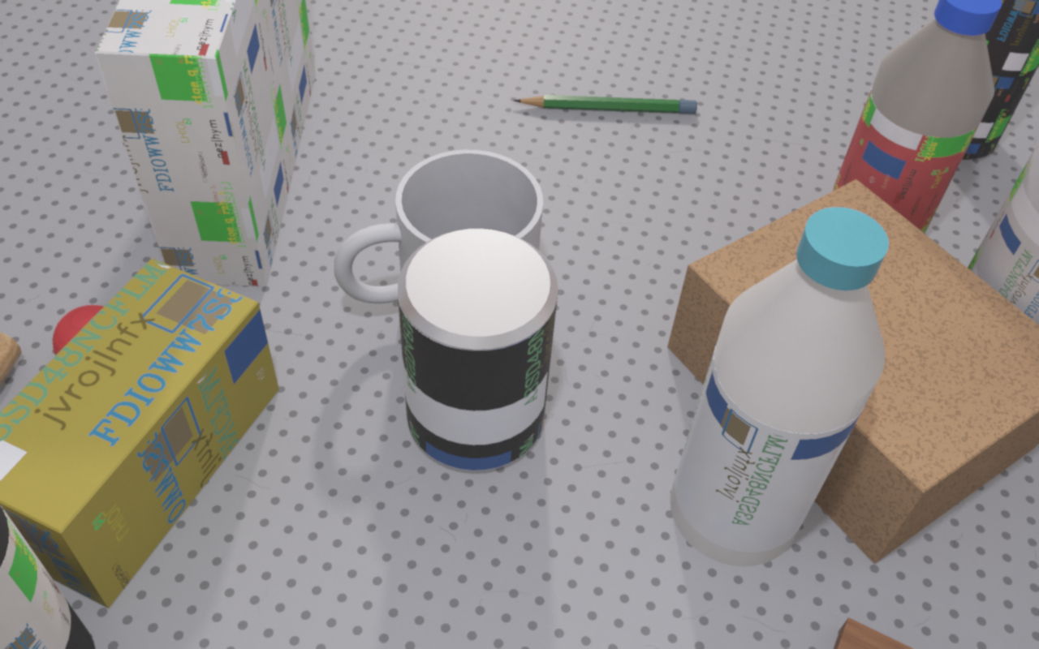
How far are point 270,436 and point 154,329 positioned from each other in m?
0.09

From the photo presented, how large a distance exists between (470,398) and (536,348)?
0.04 metres

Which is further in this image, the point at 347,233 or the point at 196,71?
the point at 347,233

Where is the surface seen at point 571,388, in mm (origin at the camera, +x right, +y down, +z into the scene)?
(29, 35, 566)

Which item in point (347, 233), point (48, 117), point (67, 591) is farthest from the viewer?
point (48, 117)

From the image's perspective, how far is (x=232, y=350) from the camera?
492 millimetres

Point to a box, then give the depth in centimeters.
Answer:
(211, 123), 50.8 centimeters

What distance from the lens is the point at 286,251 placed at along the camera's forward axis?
2.039 ft

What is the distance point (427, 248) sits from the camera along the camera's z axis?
47.7cm

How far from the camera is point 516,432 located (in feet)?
1.67

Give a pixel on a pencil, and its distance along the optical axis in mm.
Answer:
(612, 104), 715 mm

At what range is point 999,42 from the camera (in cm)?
63.1

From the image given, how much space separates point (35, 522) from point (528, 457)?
235 millimetres

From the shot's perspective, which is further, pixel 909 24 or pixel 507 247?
pixel 909 24

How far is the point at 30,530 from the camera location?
434 millimetres

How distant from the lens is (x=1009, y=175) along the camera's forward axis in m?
0.70

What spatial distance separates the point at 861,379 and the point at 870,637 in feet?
0.47

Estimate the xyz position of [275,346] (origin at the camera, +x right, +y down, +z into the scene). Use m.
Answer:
(-0.138, 0.013, 0.575)

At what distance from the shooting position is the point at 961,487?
1.643ft
